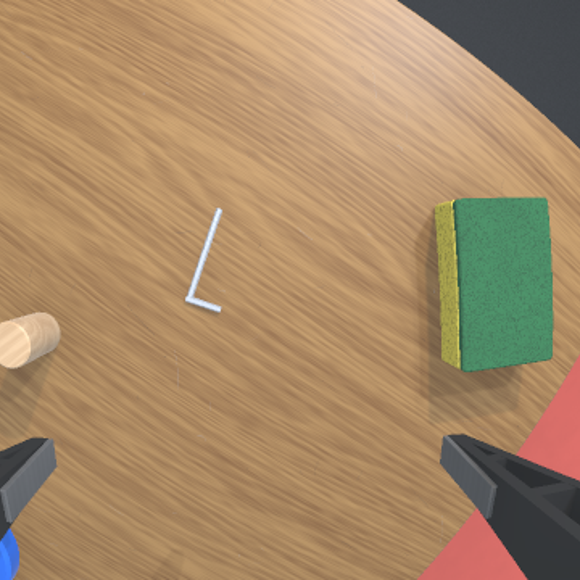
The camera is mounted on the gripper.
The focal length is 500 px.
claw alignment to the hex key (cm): left 3 and up 4
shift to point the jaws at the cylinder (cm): left 12 and up 0
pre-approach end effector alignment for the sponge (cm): right 14 and up 3
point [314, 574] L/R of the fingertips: right
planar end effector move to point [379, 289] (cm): right 8 and up 2
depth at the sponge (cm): 27
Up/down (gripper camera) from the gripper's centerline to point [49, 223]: up
